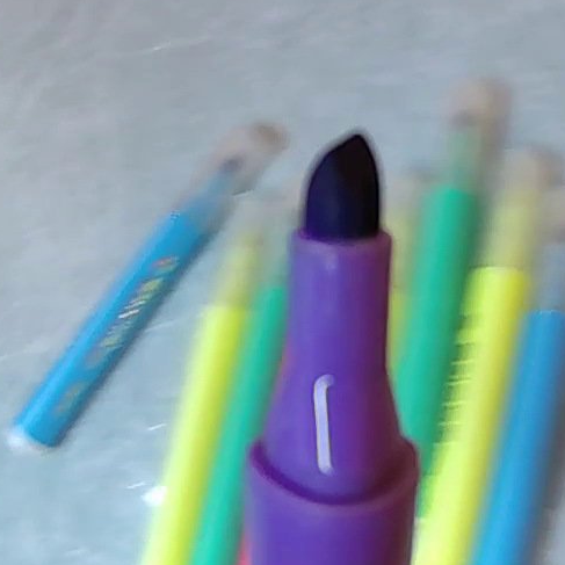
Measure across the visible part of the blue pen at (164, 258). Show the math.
True size ≈ 13.8 cm
Endpoints: (22, 448), (265, 125)
Size in pixels = √((265 − 22)² + (448 − 125)²) = 404 px
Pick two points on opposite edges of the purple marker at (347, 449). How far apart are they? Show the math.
True size ≈ 1.3 cm
Endpoints: (253, 449), (414, 449)
Size in pixels = 414 − 253 = 161 px
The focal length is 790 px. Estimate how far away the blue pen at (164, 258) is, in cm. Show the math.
Distance from the camera = focal length × true size / size in pixels = 790 × 13.8 / 404 = 27.0 cm
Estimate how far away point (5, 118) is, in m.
0.320
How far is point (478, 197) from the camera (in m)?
0.227
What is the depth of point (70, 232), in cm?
28.1
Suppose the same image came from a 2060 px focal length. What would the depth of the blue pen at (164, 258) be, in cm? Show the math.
Distance from the camera = focal length × true size / size in pixels = 2060 × 13.8 / 404 = 70.4 cm
